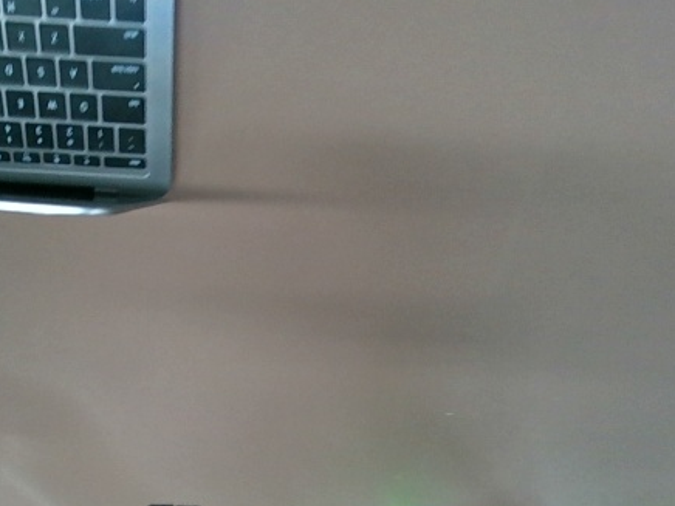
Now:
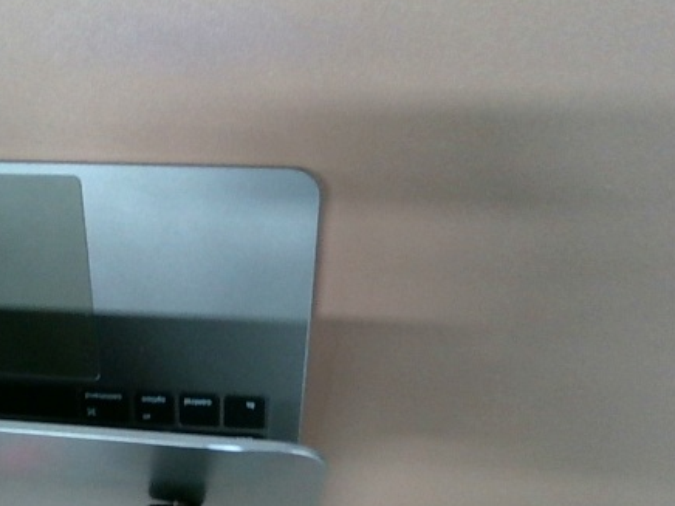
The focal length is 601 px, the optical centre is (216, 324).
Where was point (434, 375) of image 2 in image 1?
out of view
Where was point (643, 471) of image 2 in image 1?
[425, 68]
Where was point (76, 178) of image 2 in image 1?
out of view
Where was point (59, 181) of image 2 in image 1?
out of view
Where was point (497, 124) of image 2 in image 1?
out of view
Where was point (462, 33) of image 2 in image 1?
out of view
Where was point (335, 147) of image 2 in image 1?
out of view
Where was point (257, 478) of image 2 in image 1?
out of view
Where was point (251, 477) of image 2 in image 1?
out of view
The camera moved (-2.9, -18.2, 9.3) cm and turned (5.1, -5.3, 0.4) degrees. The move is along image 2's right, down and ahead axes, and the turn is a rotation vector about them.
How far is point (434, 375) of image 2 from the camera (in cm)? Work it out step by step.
Match in image 1: out of view, so can't triangulate
Estimated depth: about 24.3 cm
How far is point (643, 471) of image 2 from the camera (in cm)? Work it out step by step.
Match in image 1: (425, 68)
Lens distortion: small
Without the rotation = (425, 68) rotated by (-5.1, 5.3, -0.4) degrees = (480, 119)
Shift in y = 119 - 471 = -352 px
Pixels from centre = 119 - 324 = -205 px
Depth = (focal length * move down - pixels from centre * move ahead) / shift = (601 * (-18.2) - (-205) * 9.3) / (-352) = (-10938.2 - (-1906.5)) / (-352) = -9031.7 / (-352) = 25.7 cm
